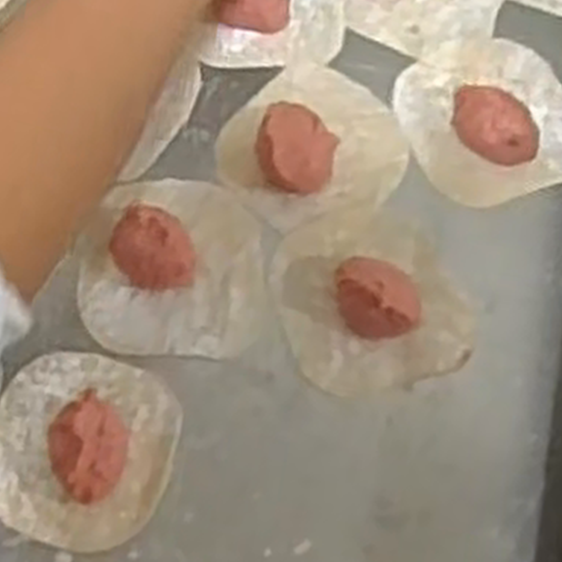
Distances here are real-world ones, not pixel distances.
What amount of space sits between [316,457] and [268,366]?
43 mm

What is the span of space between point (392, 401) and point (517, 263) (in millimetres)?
87

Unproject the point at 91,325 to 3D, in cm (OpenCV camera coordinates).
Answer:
(-8.0, 1.9, 50.3)

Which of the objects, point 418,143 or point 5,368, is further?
point 418,143

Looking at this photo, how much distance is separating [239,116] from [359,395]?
0.457 ft

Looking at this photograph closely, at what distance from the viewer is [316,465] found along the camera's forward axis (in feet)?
1.598

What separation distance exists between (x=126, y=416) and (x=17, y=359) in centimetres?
5.2

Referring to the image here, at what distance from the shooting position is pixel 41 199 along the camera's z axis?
35.4 cm

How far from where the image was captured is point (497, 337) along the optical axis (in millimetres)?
515

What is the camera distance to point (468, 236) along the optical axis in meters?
0.532

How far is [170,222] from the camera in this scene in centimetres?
49.3

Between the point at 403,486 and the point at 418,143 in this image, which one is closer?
the point at 403,486

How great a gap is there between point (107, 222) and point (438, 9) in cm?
18.9

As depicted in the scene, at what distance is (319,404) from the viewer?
496 millimetres

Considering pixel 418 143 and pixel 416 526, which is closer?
pixel 416 526

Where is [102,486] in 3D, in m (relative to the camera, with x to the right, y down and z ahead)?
(-0.070, 0.081, 0.469)

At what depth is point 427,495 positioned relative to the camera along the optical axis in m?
0.488

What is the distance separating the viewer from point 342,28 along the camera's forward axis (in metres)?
0.560

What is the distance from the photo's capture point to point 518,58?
56.1 centimetres

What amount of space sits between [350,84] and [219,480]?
0.192 meters

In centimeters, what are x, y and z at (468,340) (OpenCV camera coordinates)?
(8.0, 2.5, 51.3)
